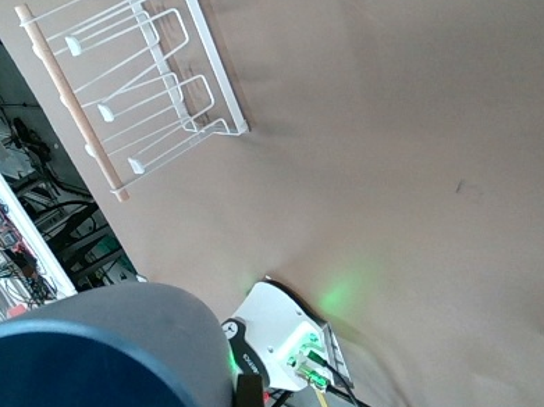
Judging by depth only, is the point at (220, 391) nearer to the viewer than the green light seen at (308, 350)? (yes/no)
yes
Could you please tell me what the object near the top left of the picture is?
It is a white wire rack with a pale wooden bar along one side.
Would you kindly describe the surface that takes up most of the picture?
It is a plain, smooth, beige-grey surface with a few faint marks.
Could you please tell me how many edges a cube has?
Twelve edges
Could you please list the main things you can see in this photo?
I can see a white wire rack with a wooden bar, a white device with cables and a green glow, a large rounded grey and blue object, and some tangled wires.
Work out whether the point at (502, 60) or the point at (419, 356) is the more distant one.
the point at (419, 356)
